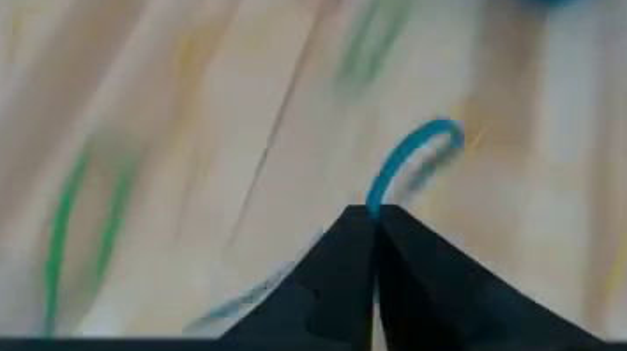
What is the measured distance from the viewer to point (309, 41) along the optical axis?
312mm

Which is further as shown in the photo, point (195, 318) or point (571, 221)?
point (571, 221)

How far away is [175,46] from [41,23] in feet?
0.23

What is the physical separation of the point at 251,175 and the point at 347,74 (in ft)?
0.26

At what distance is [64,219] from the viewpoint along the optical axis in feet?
0.84

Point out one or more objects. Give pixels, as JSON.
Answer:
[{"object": "blue band", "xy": [412, 145]}]

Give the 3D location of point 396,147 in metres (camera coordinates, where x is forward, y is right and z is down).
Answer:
(0.292, 0.043, -0.015)

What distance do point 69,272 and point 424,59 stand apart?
8.23 inches

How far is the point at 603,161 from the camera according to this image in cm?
30.4

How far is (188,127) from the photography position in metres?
0.28

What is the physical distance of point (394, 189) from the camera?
28.2cm

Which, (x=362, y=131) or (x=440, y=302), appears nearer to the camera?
(x=440, y=302)

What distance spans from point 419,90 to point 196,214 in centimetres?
13.5

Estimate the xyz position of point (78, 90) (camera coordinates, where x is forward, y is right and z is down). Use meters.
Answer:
(0.282, -0.116, -0.042)

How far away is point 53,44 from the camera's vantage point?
29.1 centimetres

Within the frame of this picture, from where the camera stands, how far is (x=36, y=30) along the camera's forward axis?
0.961ft

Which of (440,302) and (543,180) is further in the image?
(543,180)

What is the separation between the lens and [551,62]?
1.078ft
